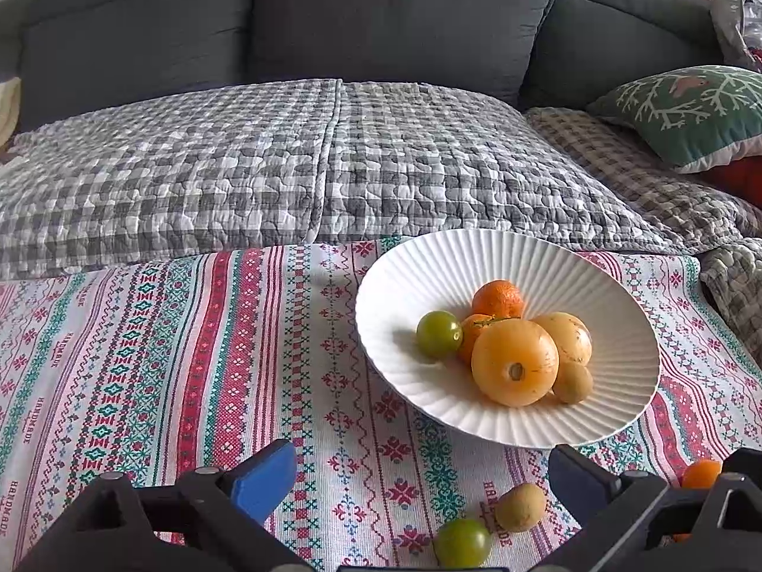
**Question:** Would the tan round fruit at 572,337 sit on the right once the photo is rotated through 180 degrees?
a) yes
b) no
**Answer:** b

**Question:** Hit the cloth at 151,371 sideways toward the nearest side edge of the frame. Which way is that, left or right?
a) right
b) left
**Answer:** b

